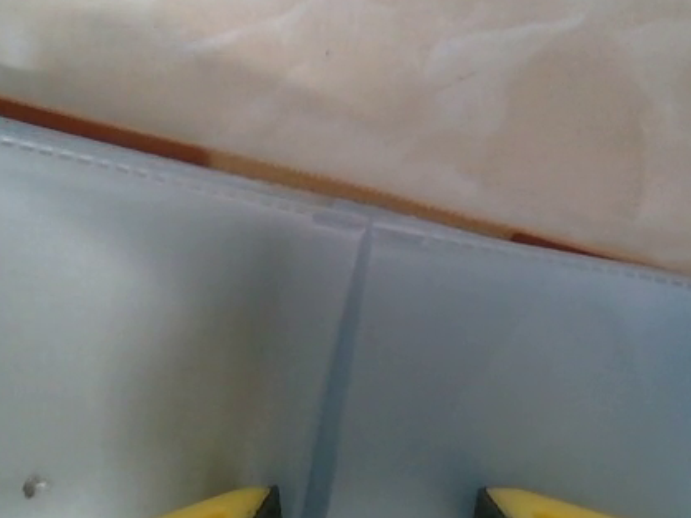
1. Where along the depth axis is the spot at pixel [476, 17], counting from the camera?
89 millimetres from the camera.
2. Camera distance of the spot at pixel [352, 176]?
The camera is 94 millimetres from the spot at pixel [352, 176].
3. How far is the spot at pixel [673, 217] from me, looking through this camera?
About 87 millimetres from the camera.
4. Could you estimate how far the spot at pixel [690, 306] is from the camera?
That's 85 millimetres.
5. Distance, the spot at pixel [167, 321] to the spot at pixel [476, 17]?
Straight line: 61 millimetres.
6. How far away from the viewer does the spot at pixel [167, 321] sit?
It's about 94 millimetres away.
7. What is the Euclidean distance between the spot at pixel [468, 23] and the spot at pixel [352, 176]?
~26 millimetres
